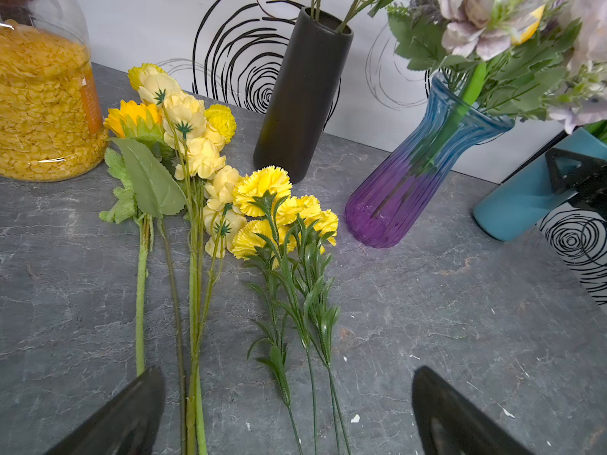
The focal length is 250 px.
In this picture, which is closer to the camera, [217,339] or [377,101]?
[217,339]

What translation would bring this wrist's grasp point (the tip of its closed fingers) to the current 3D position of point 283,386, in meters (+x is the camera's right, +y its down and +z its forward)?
(-0.015, 0.094, 0.151)

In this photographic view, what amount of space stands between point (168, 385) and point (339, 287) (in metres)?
0.224

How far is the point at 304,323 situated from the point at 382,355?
13.2 centimetres

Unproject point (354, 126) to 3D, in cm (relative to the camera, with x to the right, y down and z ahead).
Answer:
(12.5, -23.5, 64.3)

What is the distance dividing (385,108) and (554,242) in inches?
22.46

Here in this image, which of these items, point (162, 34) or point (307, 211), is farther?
point (162, 34)

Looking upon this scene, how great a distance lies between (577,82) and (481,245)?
350 mm

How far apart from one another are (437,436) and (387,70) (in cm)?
62.6

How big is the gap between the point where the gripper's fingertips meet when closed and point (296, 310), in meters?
0.162

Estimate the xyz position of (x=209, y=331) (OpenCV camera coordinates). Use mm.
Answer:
(-100, 103, 261)

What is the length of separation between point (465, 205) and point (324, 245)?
436 mm

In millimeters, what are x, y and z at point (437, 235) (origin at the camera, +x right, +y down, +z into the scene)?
(263, 15, 518)

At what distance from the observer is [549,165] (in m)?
0.481

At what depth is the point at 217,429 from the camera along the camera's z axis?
0.219 metres

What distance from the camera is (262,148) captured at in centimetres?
40.1

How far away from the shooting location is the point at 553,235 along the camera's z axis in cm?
72.2

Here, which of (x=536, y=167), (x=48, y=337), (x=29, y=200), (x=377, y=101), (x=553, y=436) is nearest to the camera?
(x=48, y=337)

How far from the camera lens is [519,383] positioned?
0.373 m

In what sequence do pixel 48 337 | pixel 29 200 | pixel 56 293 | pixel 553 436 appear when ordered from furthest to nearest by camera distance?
pixel 553 436 → pixel 29 200 → pixel 56 293 → pixel 48 337

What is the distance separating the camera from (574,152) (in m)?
0.460

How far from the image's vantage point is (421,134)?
1.068 ft

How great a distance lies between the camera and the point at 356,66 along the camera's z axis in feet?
1.801

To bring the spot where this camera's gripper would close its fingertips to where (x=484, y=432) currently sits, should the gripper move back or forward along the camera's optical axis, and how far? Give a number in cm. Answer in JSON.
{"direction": "back", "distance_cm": 3.0}

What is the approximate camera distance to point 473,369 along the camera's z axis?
0.358 meters

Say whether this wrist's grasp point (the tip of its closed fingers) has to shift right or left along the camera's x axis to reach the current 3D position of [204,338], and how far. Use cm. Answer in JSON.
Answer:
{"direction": "left", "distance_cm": 9.8}

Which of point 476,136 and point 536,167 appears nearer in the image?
point 476,136
